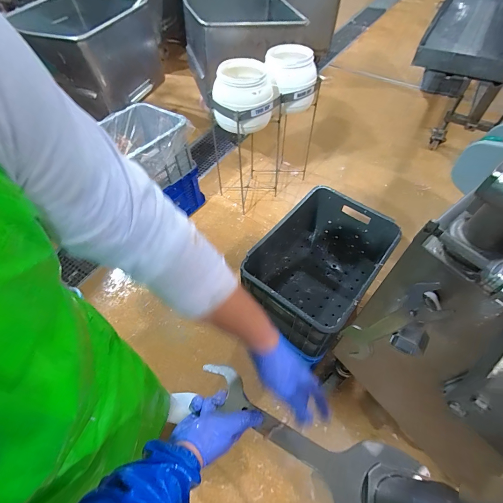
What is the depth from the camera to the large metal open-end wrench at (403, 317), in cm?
52.8
